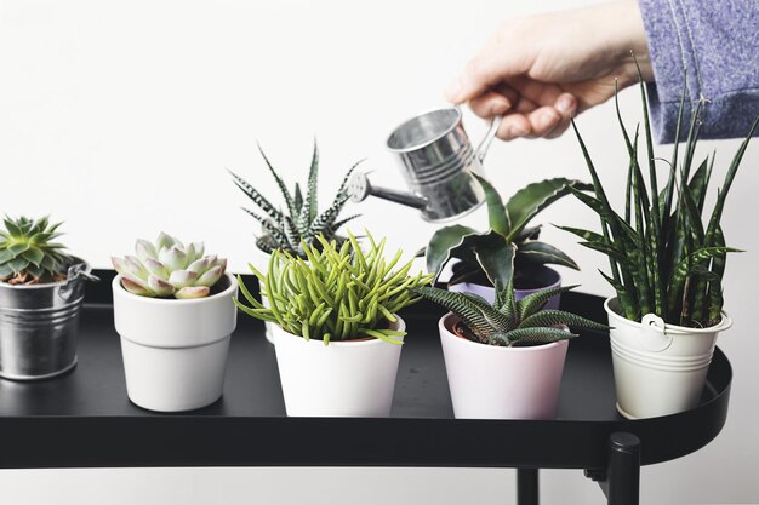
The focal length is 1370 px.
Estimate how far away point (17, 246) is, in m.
0.859
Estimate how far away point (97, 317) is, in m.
0.990
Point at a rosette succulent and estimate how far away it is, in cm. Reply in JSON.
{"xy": [170, 269], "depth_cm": 81.5}
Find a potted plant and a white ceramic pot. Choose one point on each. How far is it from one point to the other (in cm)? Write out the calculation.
Potted plant: pixel (663, 271), depth ≈ 81.6 cm
White ceramic pot: pixel (175, 346), depth ≈ 81.3 cm
Offset in the image plane ≈ 29.5 cm
Depth offset = 81.6 − 81.3 = 0.3 cm
Straight-line distance = √(offset in the image plane² + depth offset²) = √(29.5² + 0.3²) = 29.5 cm
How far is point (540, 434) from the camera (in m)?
0.774
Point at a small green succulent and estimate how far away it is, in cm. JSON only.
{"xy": [335, 290], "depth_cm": 79.4}
